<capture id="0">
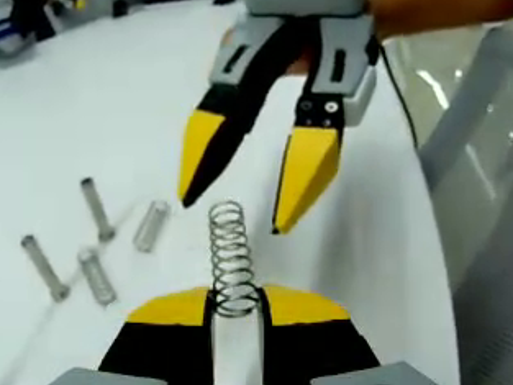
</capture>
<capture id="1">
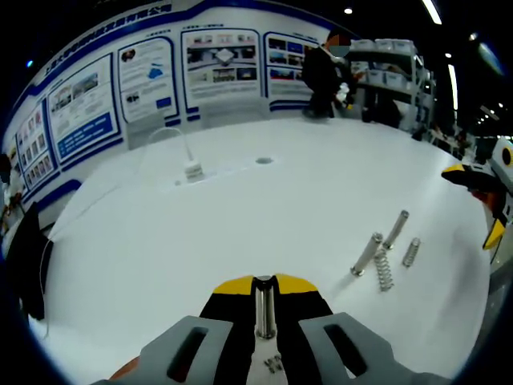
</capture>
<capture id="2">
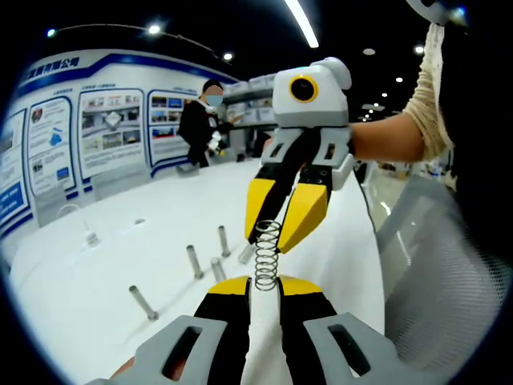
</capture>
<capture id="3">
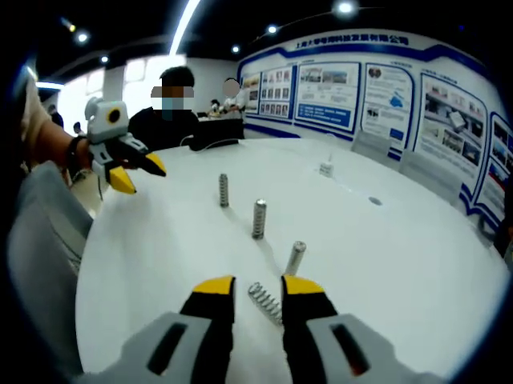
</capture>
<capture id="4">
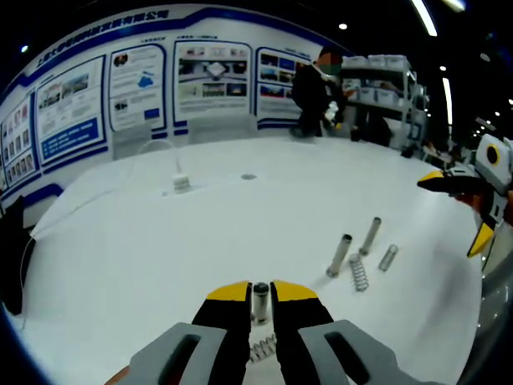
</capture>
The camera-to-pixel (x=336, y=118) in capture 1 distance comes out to 1165 millimeters.
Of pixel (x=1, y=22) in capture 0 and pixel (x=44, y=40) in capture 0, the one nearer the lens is pixel (x=44, y=40) in capture 0.
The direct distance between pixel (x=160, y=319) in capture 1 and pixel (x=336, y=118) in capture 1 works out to 1473 millimeters.
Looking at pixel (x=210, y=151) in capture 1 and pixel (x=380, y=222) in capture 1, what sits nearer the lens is pixel (x=380, y=222) in capture 1.
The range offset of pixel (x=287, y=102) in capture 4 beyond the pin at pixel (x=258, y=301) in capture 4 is 2166 millimeters.
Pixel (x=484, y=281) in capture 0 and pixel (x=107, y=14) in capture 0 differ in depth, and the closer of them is pixel (x=484, y=281) in capture 0.
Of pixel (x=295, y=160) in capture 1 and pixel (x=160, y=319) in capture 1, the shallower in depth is pixel (x=160, y=319) in capture 1.
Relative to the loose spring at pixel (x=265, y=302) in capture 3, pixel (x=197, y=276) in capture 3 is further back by 24 millimeters.
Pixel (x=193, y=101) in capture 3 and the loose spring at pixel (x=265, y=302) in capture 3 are 4807 millimeters apart.
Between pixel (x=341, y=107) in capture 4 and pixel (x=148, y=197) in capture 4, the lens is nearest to pixel (x=148, y=197) in capture 4.
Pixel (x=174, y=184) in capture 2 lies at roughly 835 millimeters from the camera.
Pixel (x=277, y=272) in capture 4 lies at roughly 191 millimeters from the camera.
